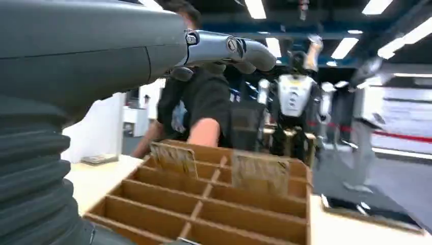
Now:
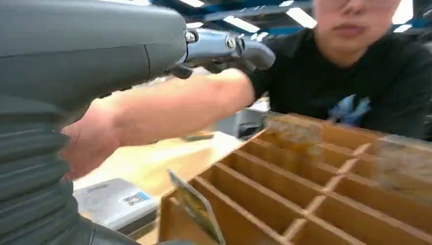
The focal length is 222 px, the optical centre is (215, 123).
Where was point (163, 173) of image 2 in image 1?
hidden
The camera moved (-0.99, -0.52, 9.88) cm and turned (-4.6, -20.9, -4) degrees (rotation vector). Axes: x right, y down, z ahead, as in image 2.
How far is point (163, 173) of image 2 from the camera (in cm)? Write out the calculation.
Match in image 1: hidden, so can't triangulate
Estimated depth ≈ 41.8 cm
